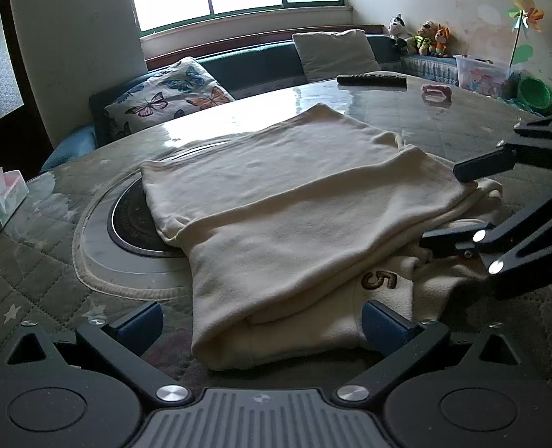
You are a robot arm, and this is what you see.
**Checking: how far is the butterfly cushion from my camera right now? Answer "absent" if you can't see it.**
146.1 cm

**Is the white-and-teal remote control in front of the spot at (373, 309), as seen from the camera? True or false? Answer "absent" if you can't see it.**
absent

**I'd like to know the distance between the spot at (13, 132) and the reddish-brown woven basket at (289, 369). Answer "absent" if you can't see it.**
absent

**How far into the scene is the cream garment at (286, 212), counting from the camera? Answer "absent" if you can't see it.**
23.2 cm

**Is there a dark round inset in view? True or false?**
True

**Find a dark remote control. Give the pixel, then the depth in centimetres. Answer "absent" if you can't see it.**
(372, 80), 63.0 cm

